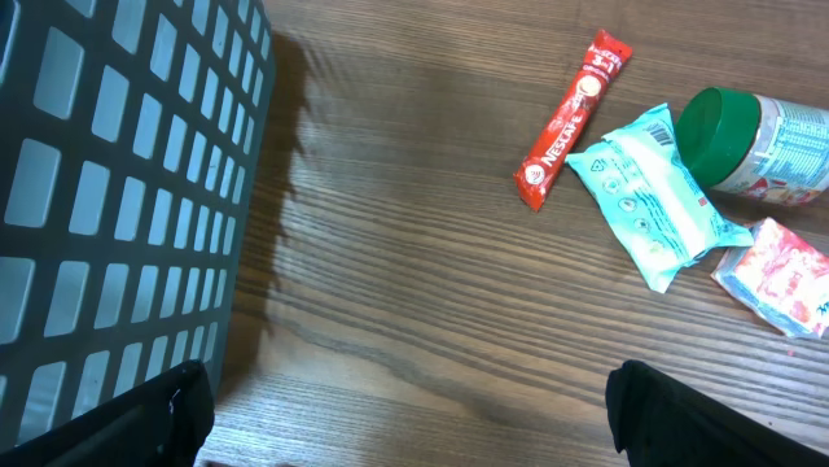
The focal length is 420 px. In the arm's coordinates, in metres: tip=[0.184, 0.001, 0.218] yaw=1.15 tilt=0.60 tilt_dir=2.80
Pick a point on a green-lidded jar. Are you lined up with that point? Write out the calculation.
Green-lidded jar: at (753, 138)
Going straight down, the gripper lands at: (429, 319)
Gap right in the picture ≈ 0.207 m
Gap up in the picture ≈ 0.120 m
Picture right, in the arm's axes = (cos(yaw), sin(yaw)) = (cos(1.15), sin(1.15)) = (0.408, 0.913)
Picture up, in the arm's axes = (-sin(yaw), cos(yaw)) = (-0.913, 0.408)
Move = gap right × picture right + gap up × picture up = 0.207 × (0.408, 0.913) + 0.120 × (-0.913, 0.408) = (-0.025, 0.238) m
New position = tip + move = (0.184, 0.001) + (-0.025, 0.238) = (0.159, 0.239) m
Length of the move = √((-0.025)² + 0.238²) = 0.239 m
Lined up (within 0.02 m)? 0.239 ≥ 0.02, so no
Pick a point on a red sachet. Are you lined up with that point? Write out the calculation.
Red sachet: at (609, 52)
Going straight down, the gripper lands at: (429, 319)
Gap right in the picture ≈ 0.143 m
Gap up in the picture ≈ 0.212 m
Picture right, in the arm's axes = (cos(yaw), sin(yaw)) = (cos(1.15), sin(1.15)) = (0.408, 0.913)
Picture up, in the arm's axes = (-sin(yaw), cos(yaw)) = (-0.913, 0.408)
Move = gap right × picture right + gap up × picture up = 0.143 × (0.408, 0.913) + 0.212 × (-0.913, 0.408) = (-0.135, 0.217) m
New position = tip + move = (0.184, 0.001) + (-0.135, 0.217) = (0.049, 0.218) m
Length of the move = √((-0.135)² + 0.217²) = 0.256 m
Lined up (within 0.02 m)? 0.256 ≥ 0.02, so no
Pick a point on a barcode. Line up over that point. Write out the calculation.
Barcode: at (657, 130)
Going straight down, the gripper lands at: (429, 319)
Gap right in the picture ≈ 0.165 m
Gap up in the picture ≈ 0.138 m
Picture right, in the arm's axes = (cos(yaw), sin(yaw)) = (cos(1.15), sin(1.15)) = (0.408, 0.913)
Picture up, in the arm's axes = (-sin(yaw), cos(yaw)) = (-0.913, 0.408)
Move = gap right × picture right + gap up × picture up = 0.165 × (0.408, 0.913) + 0.138 × (-0.913, 0.408) = (-0.059, 0.207) m
New position = tip + move = (0.184, 0.001) + (-0.059, 0.207) = (0.125, 0.208) m
Length of the move = √((-0.059)² + 0.207²) = 0.215 m
Lined up to begin with (within 0.02 m)? 0.215 ≥ 0.02, so no
